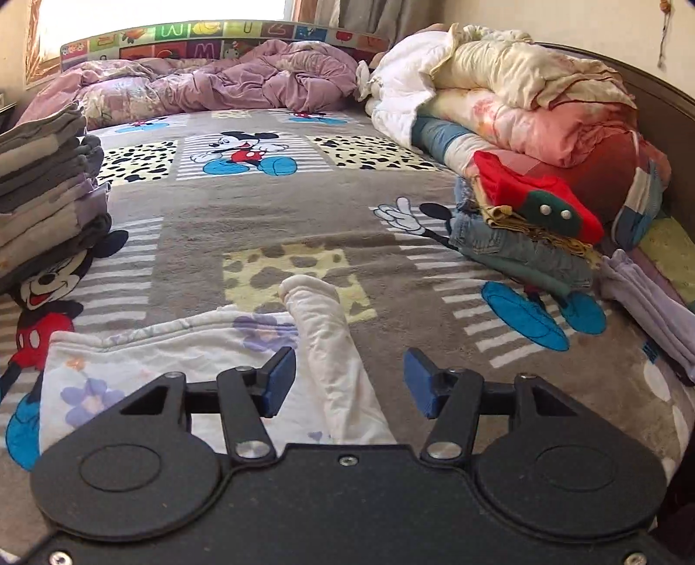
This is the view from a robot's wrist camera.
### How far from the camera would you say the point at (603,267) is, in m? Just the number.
0.398

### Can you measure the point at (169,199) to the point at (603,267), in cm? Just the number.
68.9

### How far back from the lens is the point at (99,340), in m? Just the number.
0.204

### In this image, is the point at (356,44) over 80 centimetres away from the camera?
Yes.

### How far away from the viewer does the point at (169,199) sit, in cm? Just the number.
42.9

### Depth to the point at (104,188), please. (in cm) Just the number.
30.7

